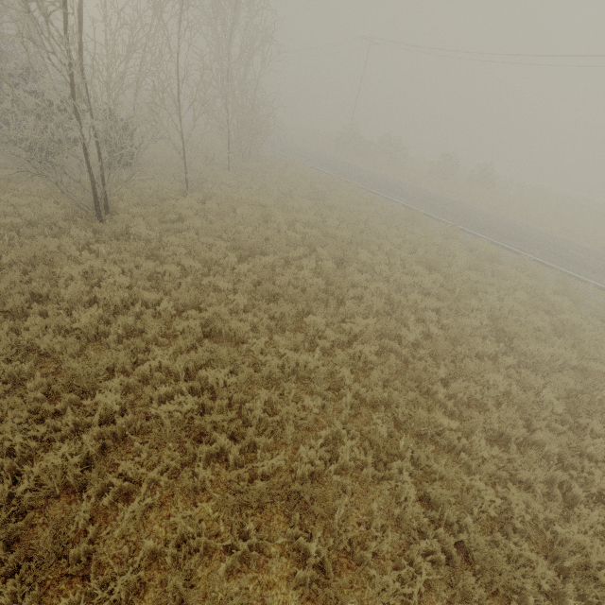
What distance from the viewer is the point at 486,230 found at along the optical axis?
1781 cm

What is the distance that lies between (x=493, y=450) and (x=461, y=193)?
27.6 m

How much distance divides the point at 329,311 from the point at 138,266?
5.76 metres

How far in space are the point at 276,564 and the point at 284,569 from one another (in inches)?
4.2

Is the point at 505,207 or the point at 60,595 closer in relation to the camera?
the point at 60,595

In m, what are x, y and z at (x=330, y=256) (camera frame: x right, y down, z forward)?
(1.08, -1.78, 11.75)

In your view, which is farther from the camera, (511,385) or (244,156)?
(244,156)

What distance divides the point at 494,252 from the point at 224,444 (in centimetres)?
1390

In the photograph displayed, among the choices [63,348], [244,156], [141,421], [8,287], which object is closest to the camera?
[141,421]

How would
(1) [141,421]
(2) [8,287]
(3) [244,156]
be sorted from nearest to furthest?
(1) [141,421], (2) [8,287], (3) [244,156]

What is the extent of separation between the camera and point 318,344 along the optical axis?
7207 millimetres

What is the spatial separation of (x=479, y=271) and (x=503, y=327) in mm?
4423

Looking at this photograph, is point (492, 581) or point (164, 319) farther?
point (164, 319)

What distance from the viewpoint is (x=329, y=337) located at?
737 centimetres

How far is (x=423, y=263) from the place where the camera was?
11.8 metres

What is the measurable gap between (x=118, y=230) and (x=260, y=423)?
8.22m

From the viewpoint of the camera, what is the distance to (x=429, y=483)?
4539 millimetres

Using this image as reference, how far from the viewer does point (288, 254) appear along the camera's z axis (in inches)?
423

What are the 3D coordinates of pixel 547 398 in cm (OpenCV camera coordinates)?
(531, 208, 654)

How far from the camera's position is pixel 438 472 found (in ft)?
16.4

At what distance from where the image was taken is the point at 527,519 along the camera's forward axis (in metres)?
4.32

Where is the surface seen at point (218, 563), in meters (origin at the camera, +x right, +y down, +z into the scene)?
(-1.04, 3.24, 3.75)
